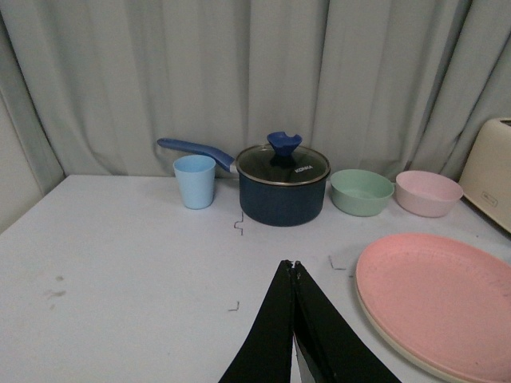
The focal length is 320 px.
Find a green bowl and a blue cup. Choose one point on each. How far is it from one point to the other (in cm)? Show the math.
Green bowl: at (361, 199), depth ≈ 56.3 cm
Blue cup: at (201, 179), depth ≈ 56.2 cm
Offset across the image ≈ 28.4 cm
Depth offset = 56.3 − 56.2 = 0.1 cm
Distance = √(offset across the image² + depth offset²) = √(28.4² + 0.1²) = 28.4 cm
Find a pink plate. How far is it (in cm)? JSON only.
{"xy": [435, 293], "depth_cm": 41.8}
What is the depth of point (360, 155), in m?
0.65
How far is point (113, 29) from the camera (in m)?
0.51
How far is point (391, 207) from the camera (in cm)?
62.5
